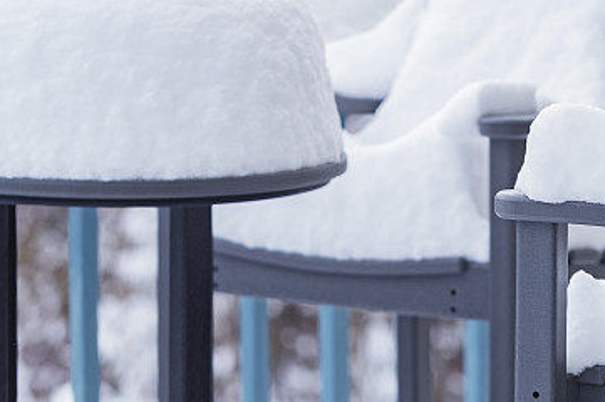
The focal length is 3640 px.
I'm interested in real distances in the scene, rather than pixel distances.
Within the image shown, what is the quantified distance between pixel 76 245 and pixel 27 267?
55.7 ft

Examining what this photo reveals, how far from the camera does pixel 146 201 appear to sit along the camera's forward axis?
3211 mm

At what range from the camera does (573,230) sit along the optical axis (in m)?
4.64

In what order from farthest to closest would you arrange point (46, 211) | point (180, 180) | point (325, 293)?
point (46, 211)
point (325, 293)
point (180, 180)

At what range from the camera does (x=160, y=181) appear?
3.18m

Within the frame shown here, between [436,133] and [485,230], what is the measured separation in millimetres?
157

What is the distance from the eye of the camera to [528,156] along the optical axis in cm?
341

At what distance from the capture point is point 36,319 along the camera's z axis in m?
22.4

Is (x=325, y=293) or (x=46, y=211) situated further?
(x=46, y=211)

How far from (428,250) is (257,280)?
1.12 feet

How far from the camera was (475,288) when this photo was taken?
179 inches

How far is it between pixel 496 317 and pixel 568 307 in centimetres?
84

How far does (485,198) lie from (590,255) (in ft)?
0.54

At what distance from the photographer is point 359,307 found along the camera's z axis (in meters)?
4.73

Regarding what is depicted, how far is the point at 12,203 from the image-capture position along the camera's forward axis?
3.32m

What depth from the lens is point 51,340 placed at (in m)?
22.4

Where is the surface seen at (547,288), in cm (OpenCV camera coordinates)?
(23, 8, 342)

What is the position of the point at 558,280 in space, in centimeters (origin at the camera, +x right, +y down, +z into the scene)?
(24, 8, 342)

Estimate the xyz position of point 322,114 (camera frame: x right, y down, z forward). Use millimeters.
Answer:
(19, -83, 3505)

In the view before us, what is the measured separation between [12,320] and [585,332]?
622 mm

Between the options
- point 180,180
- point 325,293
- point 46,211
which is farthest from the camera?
point 46,211

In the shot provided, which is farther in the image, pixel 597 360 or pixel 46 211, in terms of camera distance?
pixel 46 211
